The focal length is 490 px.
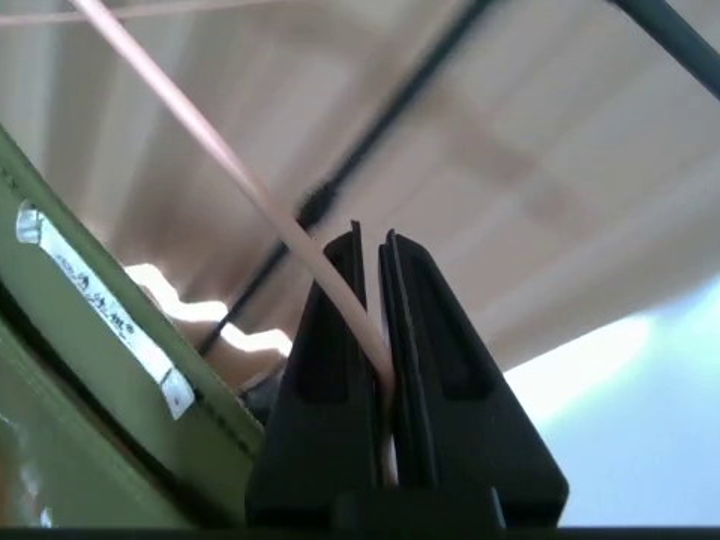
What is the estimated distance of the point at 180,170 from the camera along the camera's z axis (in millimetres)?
924

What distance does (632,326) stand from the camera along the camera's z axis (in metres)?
0.888

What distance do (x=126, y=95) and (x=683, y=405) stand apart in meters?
1.049

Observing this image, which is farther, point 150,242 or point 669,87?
point 150,242

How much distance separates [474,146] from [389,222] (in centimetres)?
24.2

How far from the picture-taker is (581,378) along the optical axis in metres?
0.935

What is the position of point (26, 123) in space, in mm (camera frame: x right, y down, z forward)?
(-622, -273, 875)

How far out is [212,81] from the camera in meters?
0.777

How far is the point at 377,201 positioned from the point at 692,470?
68.9 centimetres

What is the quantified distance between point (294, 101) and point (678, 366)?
2.522 ft

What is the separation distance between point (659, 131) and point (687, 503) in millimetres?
588

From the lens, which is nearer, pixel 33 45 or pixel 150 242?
pixel 33 45

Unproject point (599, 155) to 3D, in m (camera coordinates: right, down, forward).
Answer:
(0.408, -0.196, 0.845)

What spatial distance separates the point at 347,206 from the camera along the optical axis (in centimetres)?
97.5

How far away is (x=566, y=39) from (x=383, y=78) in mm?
260

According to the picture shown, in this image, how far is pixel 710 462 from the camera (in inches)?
30.09

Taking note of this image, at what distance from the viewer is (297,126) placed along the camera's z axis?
83.7cm

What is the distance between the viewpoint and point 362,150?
0.869 metres

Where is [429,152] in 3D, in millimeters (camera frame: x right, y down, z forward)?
(123, -207, 862)

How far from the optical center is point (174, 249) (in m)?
1.116
